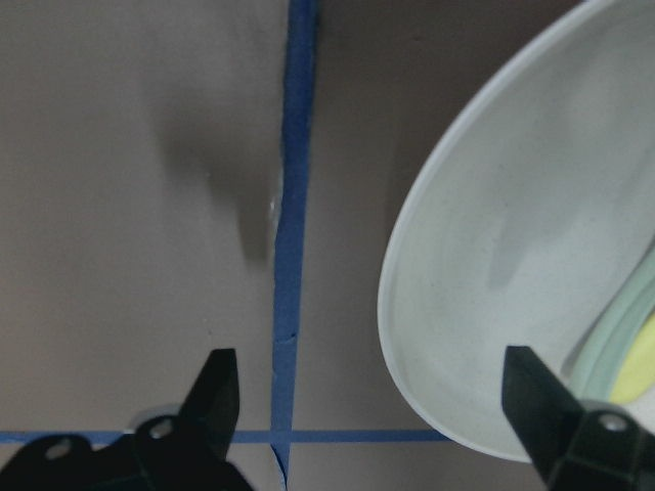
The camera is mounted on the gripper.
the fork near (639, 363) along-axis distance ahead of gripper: 3.3 cm
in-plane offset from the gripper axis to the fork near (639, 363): right by 11.0 cm, down by 1.6 cm
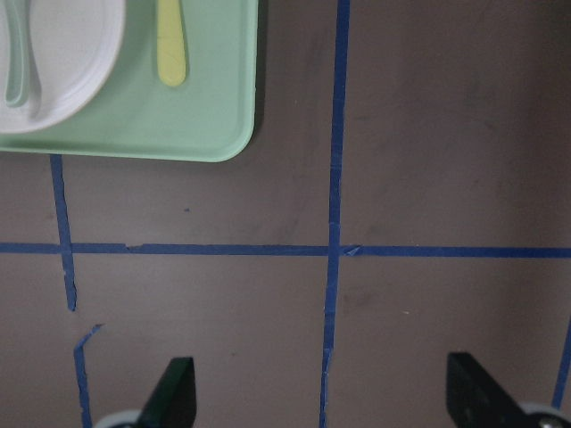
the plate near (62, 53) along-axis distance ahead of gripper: 18.8 cm
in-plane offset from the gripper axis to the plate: left by 19.4 cm, up by 17.0 cm
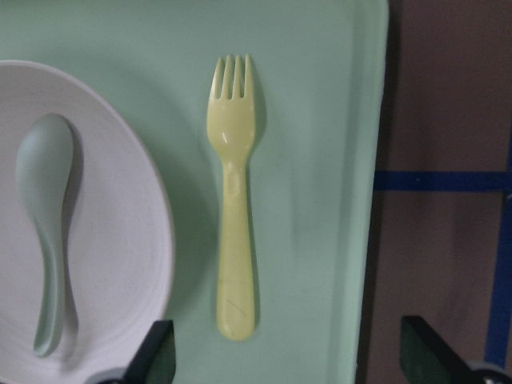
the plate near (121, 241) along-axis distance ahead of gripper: 6.4 cm
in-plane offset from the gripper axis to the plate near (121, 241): left by 9.4 cm, up by 2.2 cm
